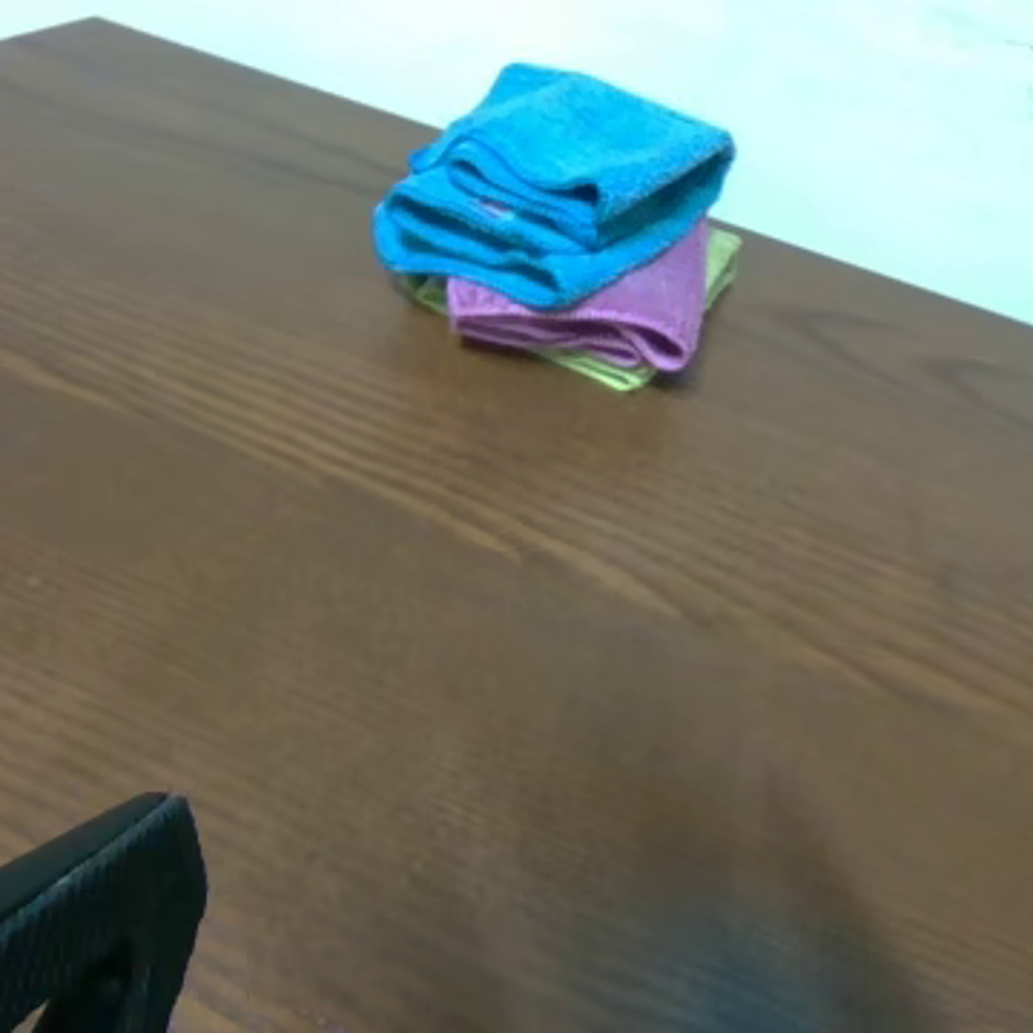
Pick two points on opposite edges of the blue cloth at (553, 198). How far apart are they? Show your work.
Real size: about 11.4 cm
Endpoints: (427, 147), (669, 245)
Apparent size = sqrt((669 - 427)^2 + (245 - 147)^2) = 261 px
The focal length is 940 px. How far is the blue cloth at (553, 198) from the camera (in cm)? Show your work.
Depth = focal length * real size / apparent size = 940 * 11.4 / 261 = 41.1 cm
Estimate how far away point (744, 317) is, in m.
0.505
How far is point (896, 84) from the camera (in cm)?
55.7
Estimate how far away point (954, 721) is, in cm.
31.9
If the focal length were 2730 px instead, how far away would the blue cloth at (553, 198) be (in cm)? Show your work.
Depth = focal length * real size / apparent size = 2730 * 11.4 / 261 = 119.2 cm
